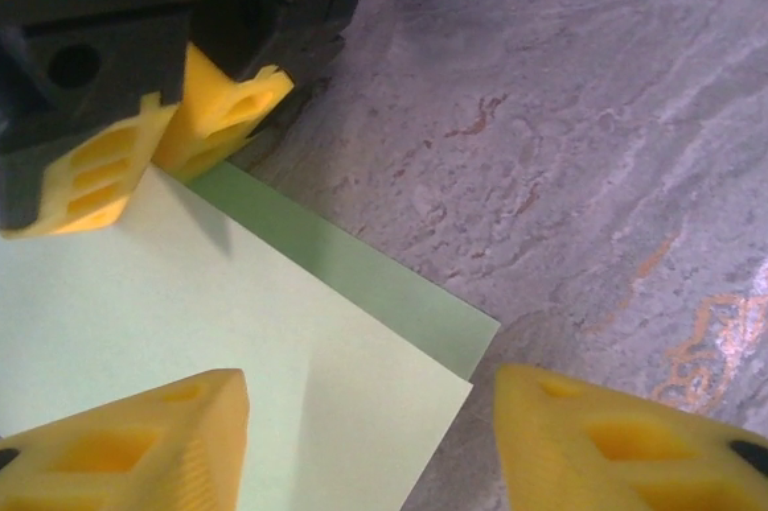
The sideways correction needed to align the end effector with the paper at [52, 328] is 8.1 centimeters to the left.
The along-axis distance from the fingertips to the paper at [52, 328] works out to 3.6 centimeters.
